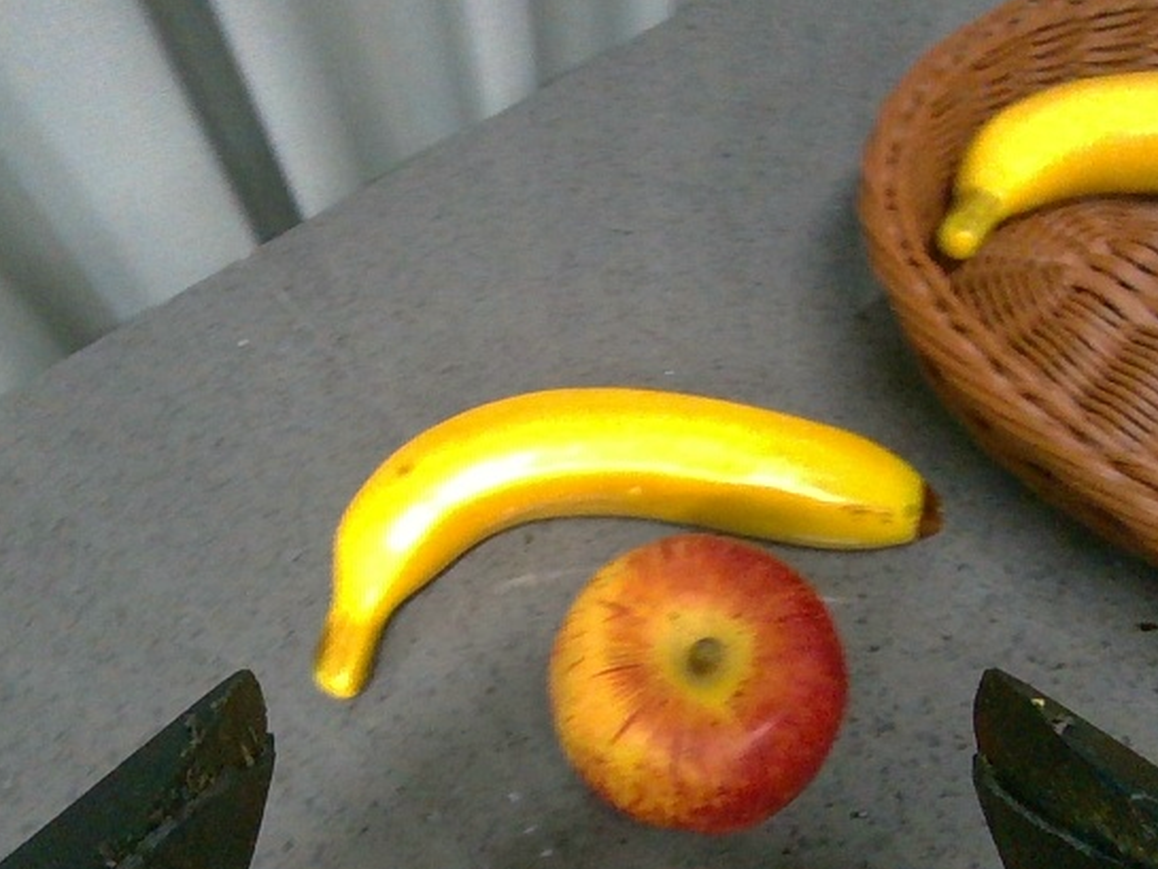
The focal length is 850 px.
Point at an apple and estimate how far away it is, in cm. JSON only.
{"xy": [700, 672], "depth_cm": 18.8}
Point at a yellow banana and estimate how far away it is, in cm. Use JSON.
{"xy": [685, 459], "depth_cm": 25.4}
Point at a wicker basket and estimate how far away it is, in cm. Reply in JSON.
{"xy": [1059, 343], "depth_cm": 28.6}
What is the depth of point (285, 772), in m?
0.25
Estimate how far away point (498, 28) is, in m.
0.42
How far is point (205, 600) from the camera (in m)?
0.29
